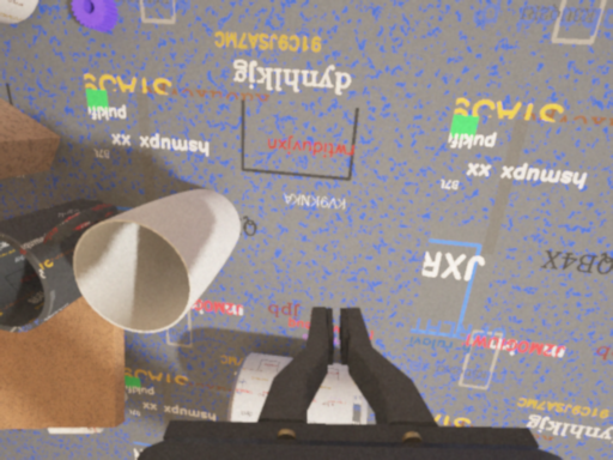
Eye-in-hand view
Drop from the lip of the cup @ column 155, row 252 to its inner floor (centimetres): 10.4
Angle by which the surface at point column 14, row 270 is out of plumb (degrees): 1
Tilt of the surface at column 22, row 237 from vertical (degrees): 1
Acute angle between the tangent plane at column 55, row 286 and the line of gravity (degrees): 1
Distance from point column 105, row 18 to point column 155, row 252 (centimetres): 17.3
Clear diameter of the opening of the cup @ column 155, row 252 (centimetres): 7.0
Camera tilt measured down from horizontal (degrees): 70
